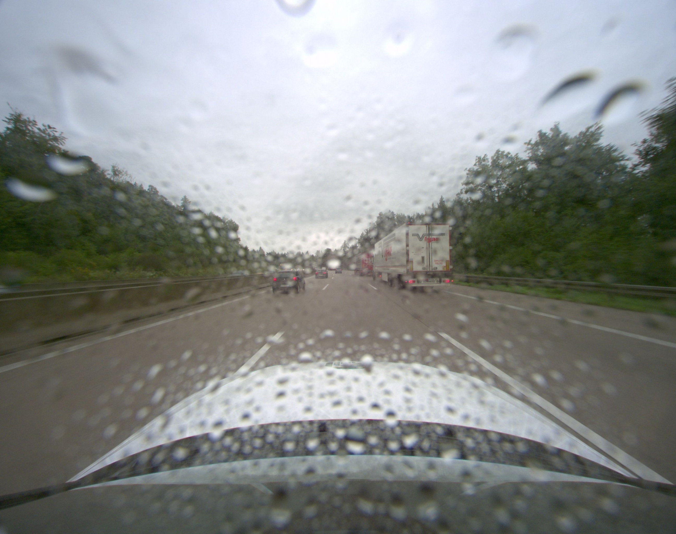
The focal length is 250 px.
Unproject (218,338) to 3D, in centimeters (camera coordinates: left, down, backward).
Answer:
(278, 160, -565)

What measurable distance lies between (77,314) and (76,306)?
0.64ft

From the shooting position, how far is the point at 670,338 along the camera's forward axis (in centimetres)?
505

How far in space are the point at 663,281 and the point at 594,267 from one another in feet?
13.4

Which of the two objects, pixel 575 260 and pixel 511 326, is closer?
pixel 511 326

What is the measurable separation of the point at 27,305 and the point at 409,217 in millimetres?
13413

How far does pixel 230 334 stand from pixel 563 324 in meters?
8.17

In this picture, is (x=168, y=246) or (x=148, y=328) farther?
(x=168, y=246)

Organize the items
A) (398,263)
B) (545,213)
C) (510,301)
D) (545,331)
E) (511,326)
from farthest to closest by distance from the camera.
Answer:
(545,213), (398,263), (510,301), (511,326), (545,331)

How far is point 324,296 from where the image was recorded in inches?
529

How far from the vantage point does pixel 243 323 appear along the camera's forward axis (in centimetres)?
711

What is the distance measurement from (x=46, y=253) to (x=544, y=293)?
200 ft

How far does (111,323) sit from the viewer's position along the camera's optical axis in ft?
23.1

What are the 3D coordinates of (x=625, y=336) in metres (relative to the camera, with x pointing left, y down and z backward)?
(-5.87, 1.46, -5.25)

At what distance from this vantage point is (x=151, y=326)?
7.10 meters

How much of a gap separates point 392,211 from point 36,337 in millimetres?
13011

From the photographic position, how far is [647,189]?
1056 inches

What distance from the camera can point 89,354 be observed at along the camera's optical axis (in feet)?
15.4

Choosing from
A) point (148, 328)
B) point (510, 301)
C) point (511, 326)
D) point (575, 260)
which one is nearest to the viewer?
point (511, 326)

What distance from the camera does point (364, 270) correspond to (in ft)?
136

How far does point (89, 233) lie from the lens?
55.6m

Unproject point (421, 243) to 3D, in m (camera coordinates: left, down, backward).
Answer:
(-4.17, -1.18, -13.47)

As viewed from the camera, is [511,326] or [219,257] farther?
[219,257]
